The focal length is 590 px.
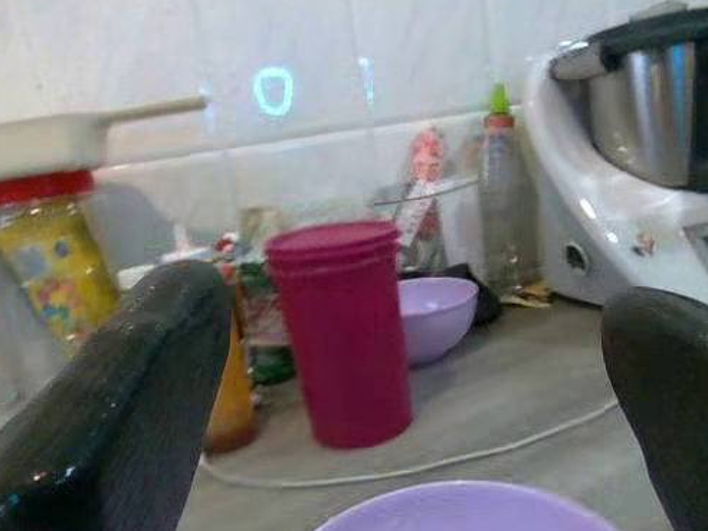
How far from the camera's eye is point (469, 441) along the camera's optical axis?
0.429 metres

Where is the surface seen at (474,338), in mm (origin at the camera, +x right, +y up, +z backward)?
(132, -80, -632)

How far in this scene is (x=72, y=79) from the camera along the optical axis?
2.219 ft

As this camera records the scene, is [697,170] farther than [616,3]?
No

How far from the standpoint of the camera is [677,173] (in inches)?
23.26

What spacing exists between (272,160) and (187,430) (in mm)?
680

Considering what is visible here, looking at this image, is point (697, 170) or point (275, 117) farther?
point (275, 117)

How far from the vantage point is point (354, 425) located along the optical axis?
447 millimetres

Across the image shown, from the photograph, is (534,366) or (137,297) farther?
(534,366)

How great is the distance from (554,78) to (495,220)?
0.623 ft

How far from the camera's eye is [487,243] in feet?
2.459

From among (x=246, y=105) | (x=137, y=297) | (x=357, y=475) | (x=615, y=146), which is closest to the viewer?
(x=137, y=297)

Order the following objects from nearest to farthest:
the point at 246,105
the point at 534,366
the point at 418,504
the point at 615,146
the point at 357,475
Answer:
the point at 418,504 → the point at 357,475 → the point at 534,366 → the point at 615,146 → the point at 246,105

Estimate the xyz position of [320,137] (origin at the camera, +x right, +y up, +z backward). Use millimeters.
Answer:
(-43, 166, -750)

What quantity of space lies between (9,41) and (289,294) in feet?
1.593

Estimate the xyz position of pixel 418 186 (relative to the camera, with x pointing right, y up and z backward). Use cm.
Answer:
(8.1, 10.0, -72.4)

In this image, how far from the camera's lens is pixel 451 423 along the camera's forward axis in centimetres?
46.1

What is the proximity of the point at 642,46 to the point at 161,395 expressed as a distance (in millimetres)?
634

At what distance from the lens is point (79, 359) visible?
70 mm

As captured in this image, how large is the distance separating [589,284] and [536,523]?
422 millimetres

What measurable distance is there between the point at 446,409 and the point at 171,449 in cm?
43.3

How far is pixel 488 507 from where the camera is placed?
268 millimetres

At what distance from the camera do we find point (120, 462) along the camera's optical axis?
6.3 cm
